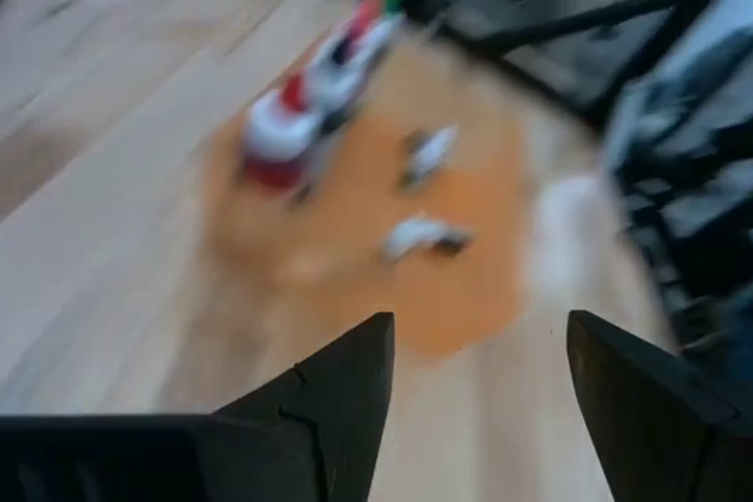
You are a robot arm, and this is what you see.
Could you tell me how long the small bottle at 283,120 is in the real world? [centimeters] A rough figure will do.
5 cm.
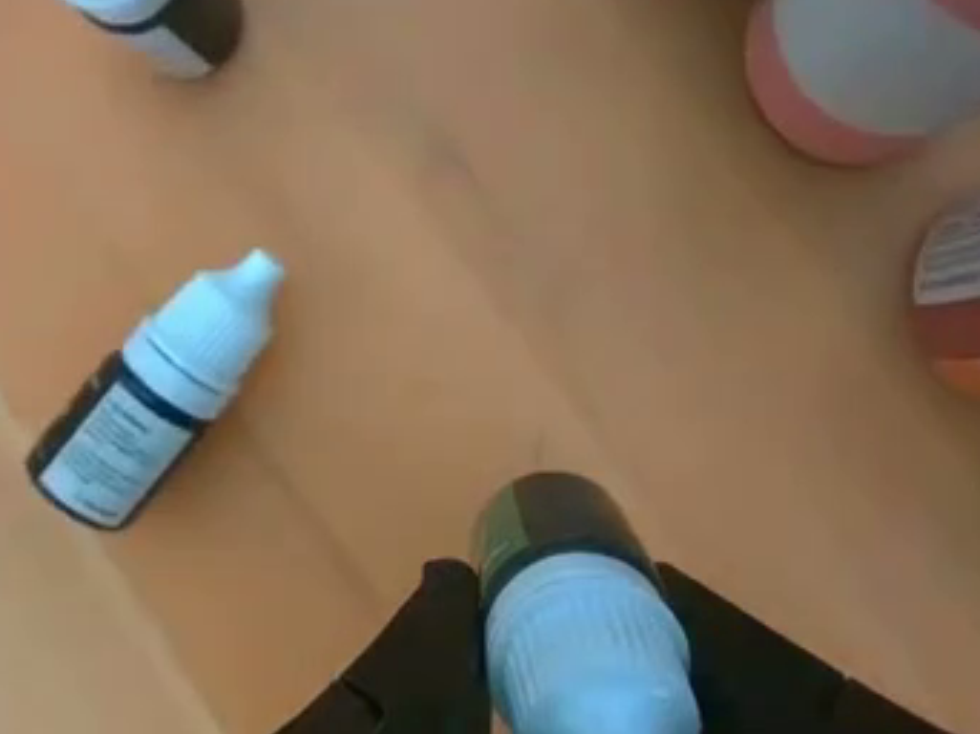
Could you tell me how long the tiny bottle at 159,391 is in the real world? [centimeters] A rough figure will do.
5 cm.
